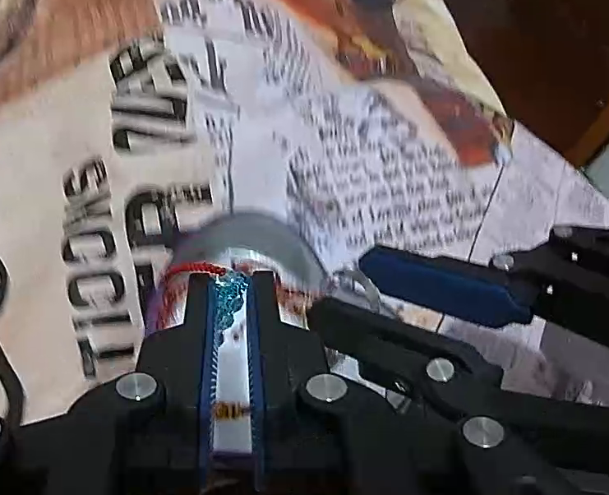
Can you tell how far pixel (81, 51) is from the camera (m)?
Roughly 0.293 meters.
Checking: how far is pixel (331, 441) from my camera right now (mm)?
It's roughly 78 millimeters from the lens.
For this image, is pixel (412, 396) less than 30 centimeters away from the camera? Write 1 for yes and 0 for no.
1
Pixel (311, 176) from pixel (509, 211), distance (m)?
The distance is about 0.129 meters.
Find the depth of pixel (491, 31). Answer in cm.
Maybe 174.9 centimeters.
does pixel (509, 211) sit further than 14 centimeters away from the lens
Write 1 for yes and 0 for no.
1
